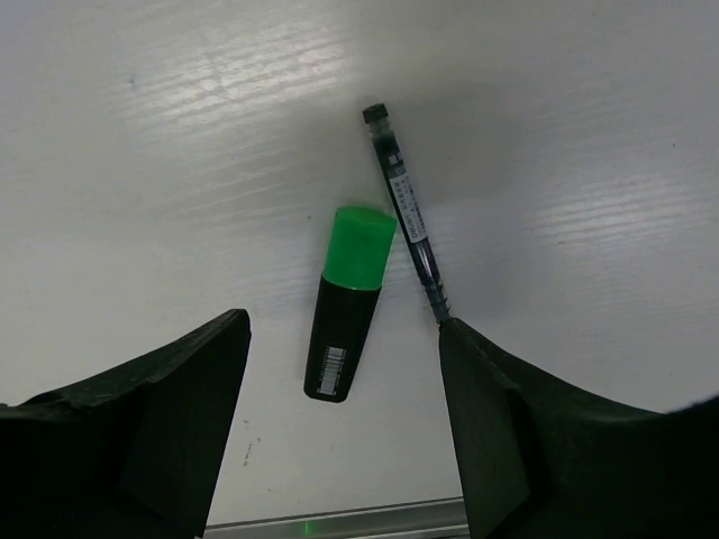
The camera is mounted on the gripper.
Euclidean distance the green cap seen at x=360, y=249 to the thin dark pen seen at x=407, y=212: 25 mm.
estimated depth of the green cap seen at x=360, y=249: 185 mm.
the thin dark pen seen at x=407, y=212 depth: 185 mm.
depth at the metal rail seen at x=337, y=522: 294 mm.
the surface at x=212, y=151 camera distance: 182 mm.
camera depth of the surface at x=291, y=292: 212 mm.
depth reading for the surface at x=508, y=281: 205 mm.
